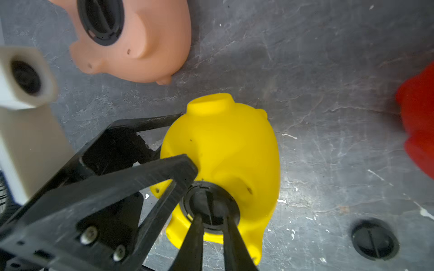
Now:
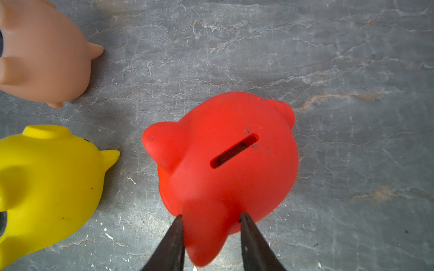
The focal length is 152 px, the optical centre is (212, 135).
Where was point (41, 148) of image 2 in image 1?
[240, 116]
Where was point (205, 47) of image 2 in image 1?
out of view
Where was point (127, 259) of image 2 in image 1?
[313, 218]
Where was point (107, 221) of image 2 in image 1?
hidden
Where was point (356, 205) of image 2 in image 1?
out of view
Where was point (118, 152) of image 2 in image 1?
[263, 110]
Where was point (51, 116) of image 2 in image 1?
[154, 101]
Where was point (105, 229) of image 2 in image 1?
hidden
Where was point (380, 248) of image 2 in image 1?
out of view
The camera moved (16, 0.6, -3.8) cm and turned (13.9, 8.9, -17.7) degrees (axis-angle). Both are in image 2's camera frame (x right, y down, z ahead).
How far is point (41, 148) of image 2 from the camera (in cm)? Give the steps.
Match in image 1: (240, 116)
Lens distortion: small
With the camera's turn undone = (240, 116) rotated by (-13.9, -8.9, 17.7) degrees = (215, 158)
Disparity in x = 215 - 41 = 174 px
Pixels from centre = 215 - 212 = 3 px
Depth = (focal length × move right - pixels from centre × move ahead) / disparity = (152 × 16 - 3 × (-3.8)) / 174 = (2432 - (-11.4)) / 174 = 2443.4 / 174 = 14.0 cm
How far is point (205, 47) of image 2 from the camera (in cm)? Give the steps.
Match in image 1: out of view, so can't triangulate
Depth ≈ 21.9 cm
